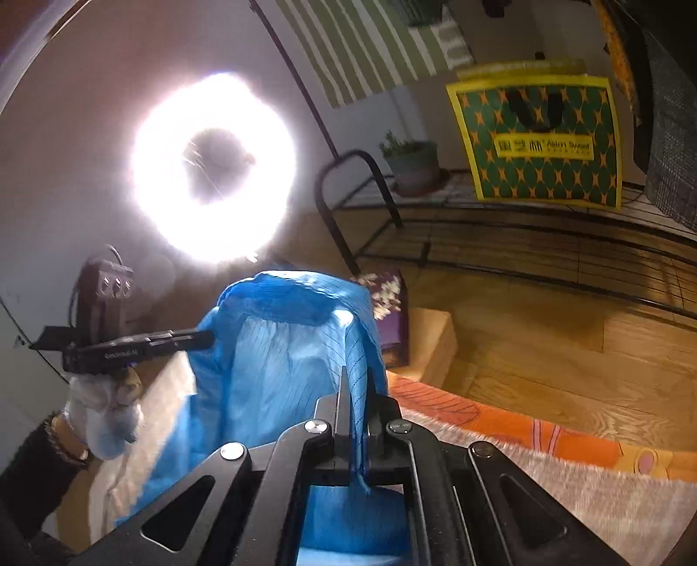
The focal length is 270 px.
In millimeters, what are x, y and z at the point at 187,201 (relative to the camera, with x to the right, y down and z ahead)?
(-277, -172, 372)

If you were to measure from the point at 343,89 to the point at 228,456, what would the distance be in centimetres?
80.7

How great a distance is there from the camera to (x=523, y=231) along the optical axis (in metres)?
0.71

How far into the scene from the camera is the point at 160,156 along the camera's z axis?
0.32 m

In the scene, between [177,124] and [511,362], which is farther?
[511,362]

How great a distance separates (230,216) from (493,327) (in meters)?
0.59

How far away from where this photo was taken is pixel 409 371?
446mm

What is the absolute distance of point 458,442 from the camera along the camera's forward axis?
14.8 cm

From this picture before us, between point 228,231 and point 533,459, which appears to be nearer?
point 533,459

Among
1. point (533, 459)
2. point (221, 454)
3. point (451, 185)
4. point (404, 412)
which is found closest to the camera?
point (221, 454)

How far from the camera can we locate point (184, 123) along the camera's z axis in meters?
0.30

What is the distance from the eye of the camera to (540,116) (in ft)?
0.98

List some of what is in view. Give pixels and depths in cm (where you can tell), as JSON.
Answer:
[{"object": "wire rack", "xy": [523, 235]}, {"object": "garment", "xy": [279, 362]}, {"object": "bright ring light", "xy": [214, 174]}, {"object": "green-and-yellow bag", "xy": [540, 139], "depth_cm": 33.1}, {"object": "wooden floor", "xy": [566, 331], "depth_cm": 45.4}]

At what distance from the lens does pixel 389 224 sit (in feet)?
3.50

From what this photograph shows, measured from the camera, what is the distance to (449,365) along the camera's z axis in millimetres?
535

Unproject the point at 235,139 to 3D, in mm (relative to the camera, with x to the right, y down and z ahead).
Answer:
(-174, -249, 327)

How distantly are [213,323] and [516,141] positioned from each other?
1.877 feet

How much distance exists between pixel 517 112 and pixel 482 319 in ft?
1.54
